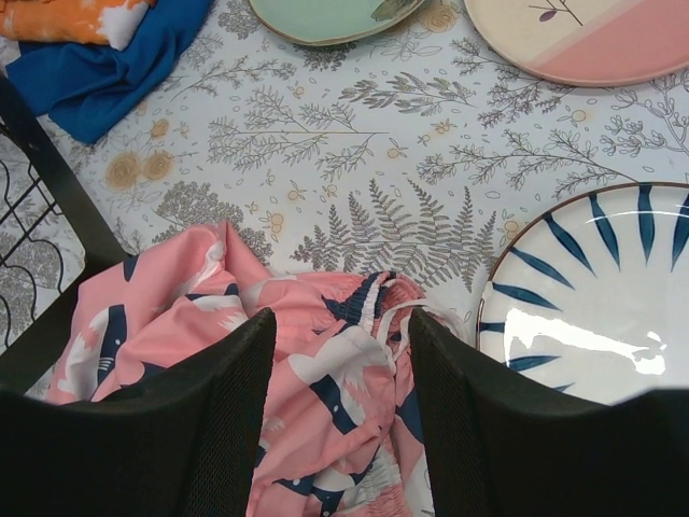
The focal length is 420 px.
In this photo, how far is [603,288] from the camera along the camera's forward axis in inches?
10.50

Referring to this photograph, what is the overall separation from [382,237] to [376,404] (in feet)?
0.406

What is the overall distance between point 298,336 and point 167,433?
0.747ft

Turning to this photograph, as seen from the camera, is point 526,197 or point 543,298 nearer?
point 543,298

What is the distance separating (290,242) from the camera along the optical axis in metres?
0.342

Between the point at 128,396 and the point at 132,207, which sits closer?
the point at 128,396

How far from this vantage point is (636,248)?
0.265 metres

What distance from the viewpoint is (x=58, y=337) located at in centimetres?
33.3

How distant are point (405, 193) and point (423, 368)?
8.81 inches

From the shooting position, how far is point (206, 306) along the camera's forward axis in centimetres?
27.2

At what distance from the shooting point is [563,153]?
0.972ft

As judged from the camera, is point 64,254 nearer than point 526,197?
No

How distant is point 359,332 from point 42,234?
369mm

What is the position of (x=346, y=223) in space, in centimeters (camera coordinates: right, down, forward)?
(0.1, -3.1, 33.2)

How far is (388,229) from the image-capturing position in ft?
1.055

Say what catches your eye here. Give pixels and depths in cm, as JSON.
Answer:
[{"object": "pink cloth", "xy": [322, 409], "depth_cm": 24.6}, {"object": "blue-striped plate", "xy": [587, 302], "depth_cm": 26.8}]

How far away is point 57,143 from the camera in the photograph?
1.451 feet

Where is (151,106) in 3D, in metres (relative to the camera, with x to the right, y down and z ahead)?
(-0.192, -0.155, 0.415)
